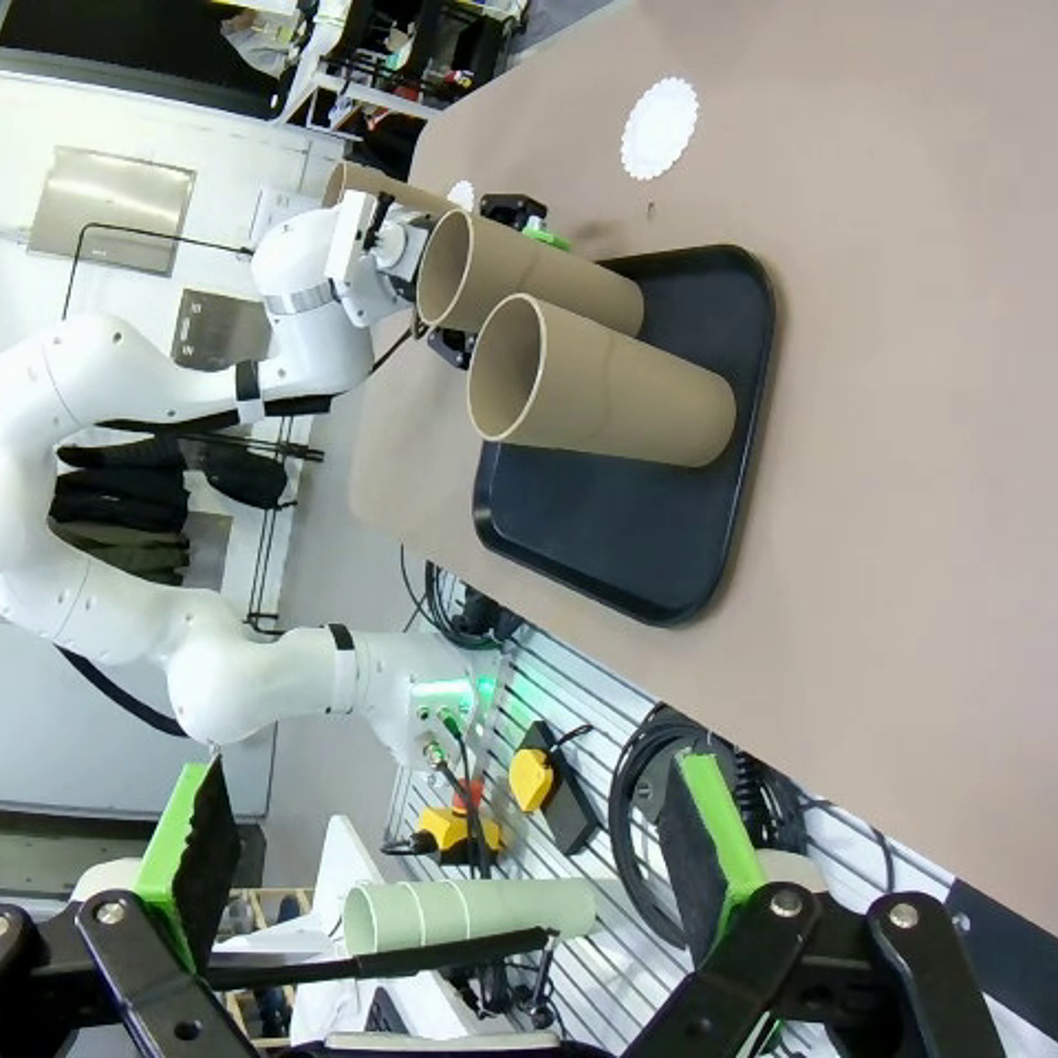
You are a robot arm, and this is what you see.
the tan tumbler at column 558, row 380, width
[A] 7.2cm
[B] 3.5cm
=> [A] 7.2cm
